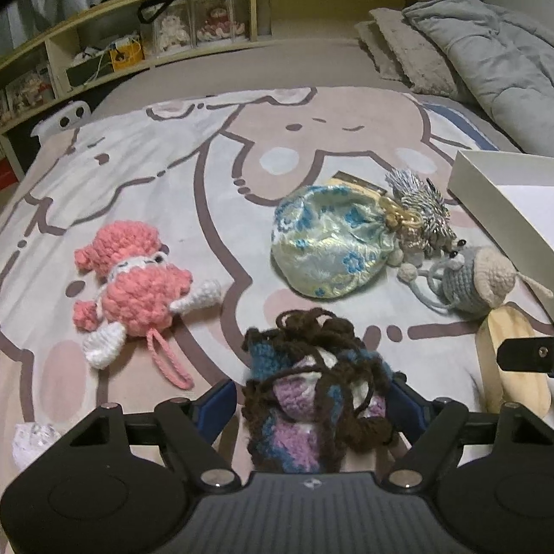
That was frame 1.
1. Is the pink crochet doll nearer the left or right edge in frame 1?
Left
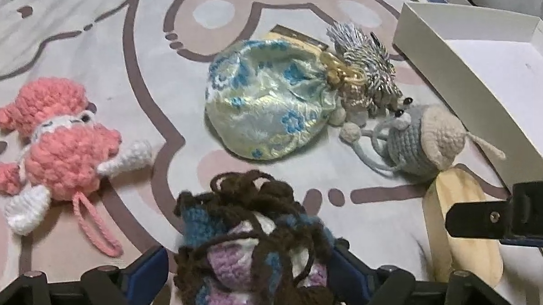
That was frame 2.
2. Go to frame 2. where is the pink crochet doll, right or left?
Left
